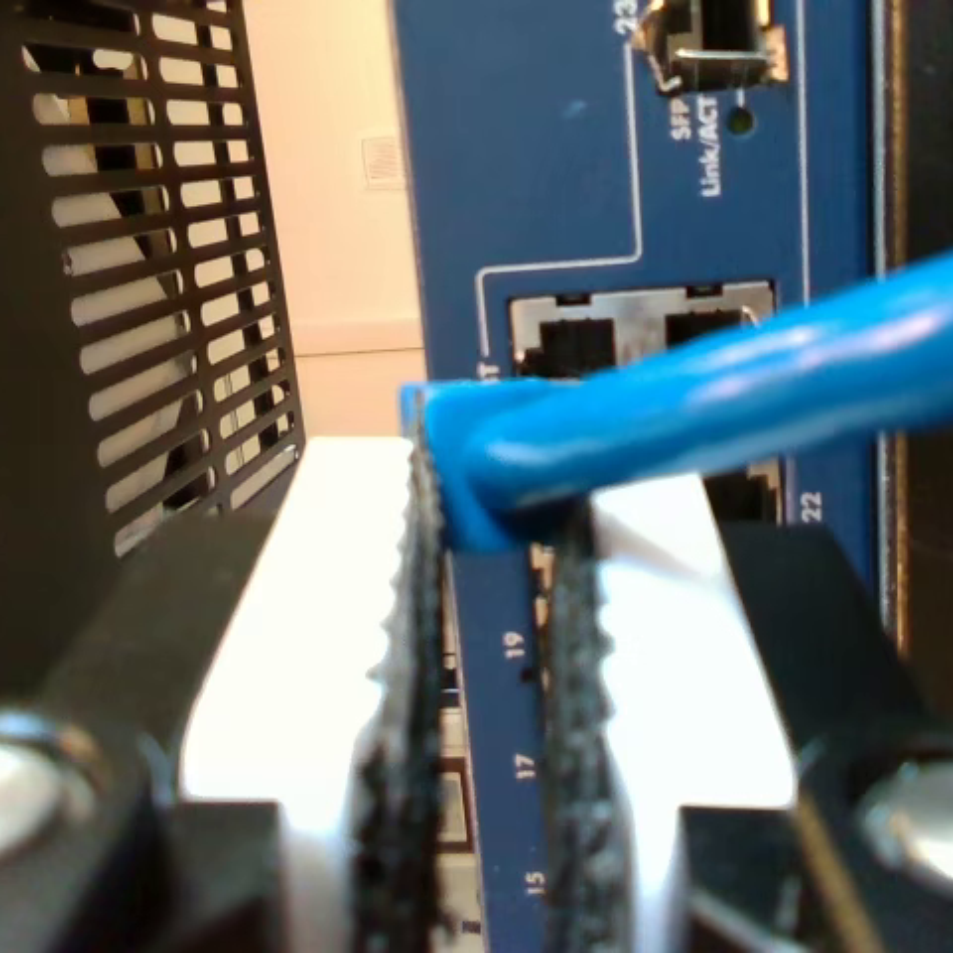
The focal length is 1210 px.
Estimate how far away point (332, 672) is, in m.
0.077
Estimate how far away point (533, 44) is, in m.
0.119
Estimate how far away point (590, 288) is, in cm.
12.5
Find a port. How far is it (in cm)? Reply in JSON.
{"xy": [703, 44], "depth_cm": 11.7}
